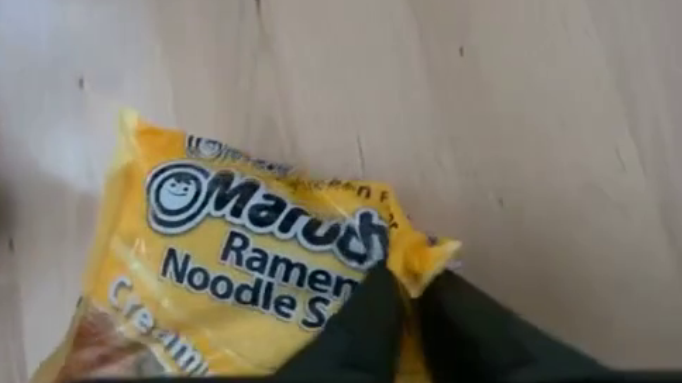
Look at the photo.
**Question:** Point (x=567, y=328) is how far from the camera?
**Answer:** Around 119 millimeters.

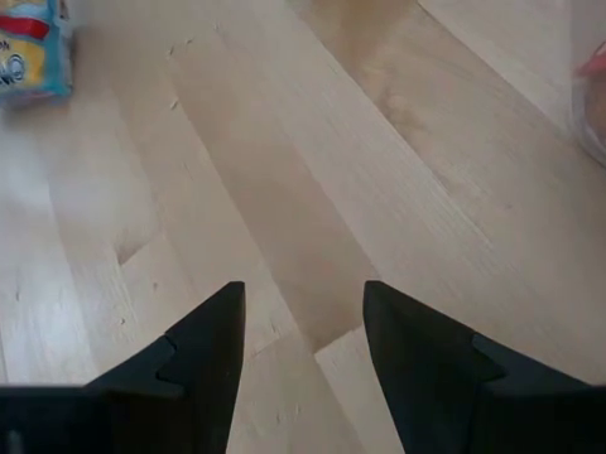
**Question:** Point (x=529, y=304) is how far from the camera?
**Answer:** Around 164 millimeters.

